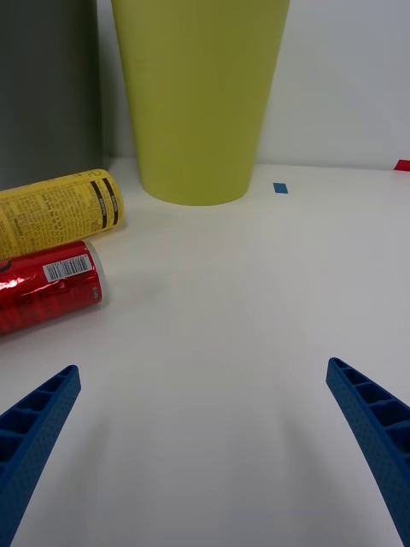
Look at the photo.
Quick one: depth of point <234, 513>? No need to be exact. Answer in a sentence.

It's about 16 centimetres away.

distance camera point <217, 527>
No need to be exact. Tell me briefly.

Depth: 16 centimetres.

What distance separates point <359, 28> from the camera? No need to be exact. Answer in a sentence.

It's roughly 46 centimetres from the lens.

